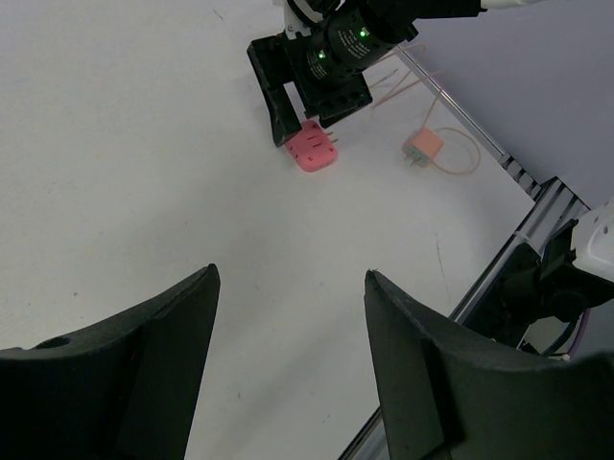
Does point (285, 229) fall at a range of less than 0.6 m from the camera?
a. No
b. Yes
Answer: b
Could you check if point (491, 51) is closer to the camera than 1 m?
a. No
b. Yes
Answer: b
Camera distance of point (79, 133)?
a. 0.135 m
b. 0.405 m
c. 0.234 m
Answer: b
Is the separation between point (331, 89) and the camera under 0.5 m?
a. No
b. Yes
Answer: b
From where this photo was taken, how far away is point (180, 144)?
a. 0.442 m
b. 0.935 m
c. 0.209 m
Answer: a
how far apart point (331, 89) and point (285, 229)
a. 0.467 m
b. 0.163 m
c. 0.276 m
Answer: b
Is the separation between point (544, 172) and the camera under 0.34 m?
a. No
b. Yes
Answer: a
